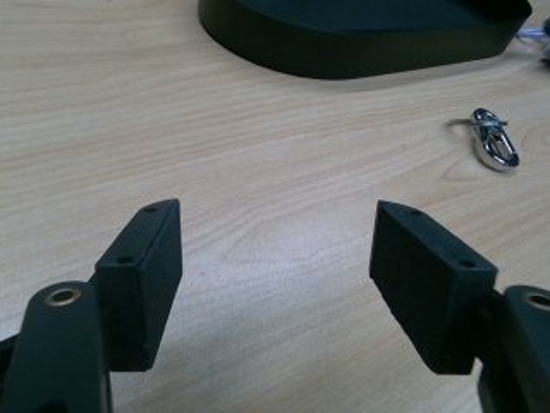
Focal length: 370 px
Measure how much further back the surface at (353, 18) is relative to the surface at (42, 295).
10.0 inches.
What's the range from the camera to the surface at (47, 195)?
5.5 inches.
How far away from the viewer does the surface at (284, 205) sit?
6.5 inches.
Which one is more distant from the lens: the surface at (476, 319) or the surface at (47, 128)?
The surface at (47, 128).
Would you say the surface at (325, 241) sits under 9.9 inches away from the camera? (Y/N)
Y.
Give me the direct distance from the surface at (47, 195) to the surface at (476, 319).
5.8 inches.
